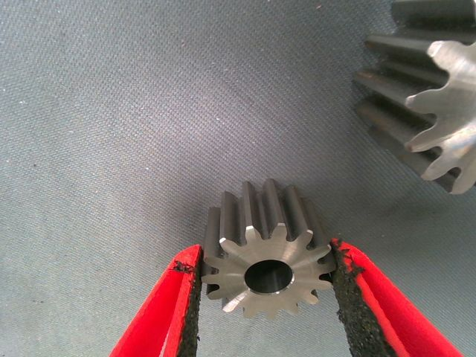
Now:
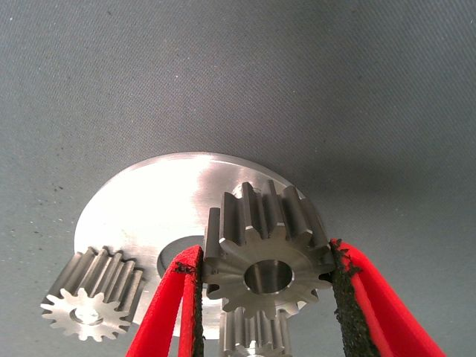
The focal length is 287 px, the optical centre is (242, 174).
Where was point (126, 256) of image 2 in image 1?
out of view
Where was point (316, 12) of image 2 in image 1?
out of view
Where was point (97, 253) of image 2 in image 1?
out of view
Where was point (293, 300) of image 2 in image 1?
on the gripper
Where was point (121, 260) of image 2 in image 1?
out of view
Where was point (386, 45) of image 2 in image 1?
out of view
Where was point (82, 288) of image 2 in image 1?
out of view
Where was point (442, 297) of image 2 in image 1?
hidden
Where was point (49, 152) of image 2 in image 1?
out of view
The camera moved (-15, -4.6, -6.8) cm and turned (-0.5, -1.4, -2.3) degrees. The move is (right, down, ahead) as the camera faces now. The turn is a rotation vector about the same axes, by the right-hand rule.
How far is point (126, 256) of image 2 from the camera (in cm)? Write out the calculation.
Same point in image 1: out of view, so can't triangulate
Depth ≈ 15.0 cm
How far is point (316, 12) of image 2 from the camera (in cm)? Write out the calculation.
Same point in image 1: out of view, so can't triangulate
Depth ≈ 10.1 cm
